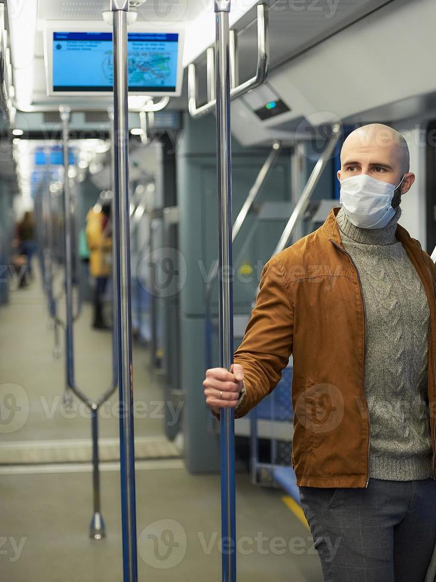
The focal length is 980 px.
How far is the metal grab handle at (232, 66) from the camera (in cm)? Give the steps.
Opposite edges: (264, 3), (191, 116)
True span ≈ 45.8 cm
Span in the image = √((264 - 191)² + (116 - 3)²) = 135 px
Distance from the camera = focal length × true span / span in the image = 980 × 45.8 / 135 = 332.5 cm
